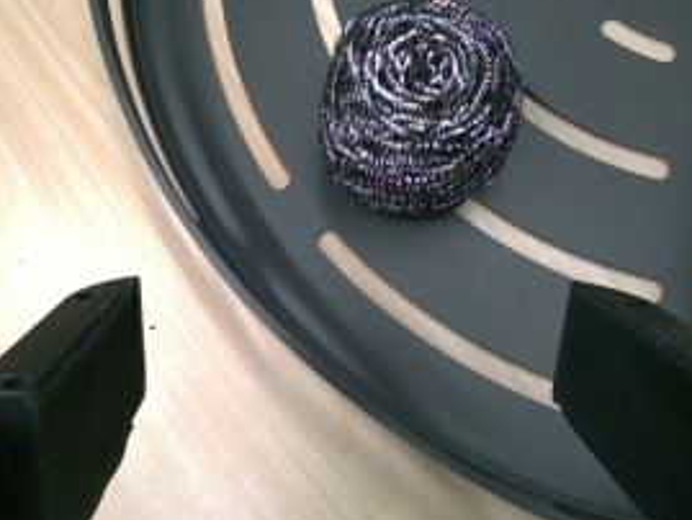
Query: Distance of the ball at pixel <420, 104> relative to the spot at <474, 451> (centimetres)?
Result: 10.5
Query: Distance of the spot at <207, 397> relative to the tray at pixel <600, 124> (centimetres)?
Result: 15.8
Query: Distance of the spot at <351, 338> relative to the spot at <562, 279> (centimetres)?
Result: 6.9
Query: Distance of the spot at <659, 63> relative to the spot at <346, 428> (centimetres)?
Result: 15.9
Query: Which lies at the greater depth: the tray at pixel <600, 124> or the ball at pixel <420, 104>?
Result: tray
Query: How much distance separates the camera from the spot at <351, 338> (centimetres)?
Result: 18.2
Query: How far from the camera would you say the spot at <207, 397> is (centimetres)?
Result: 18.1
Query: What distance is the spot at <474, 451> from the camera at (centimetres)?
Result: 17.5
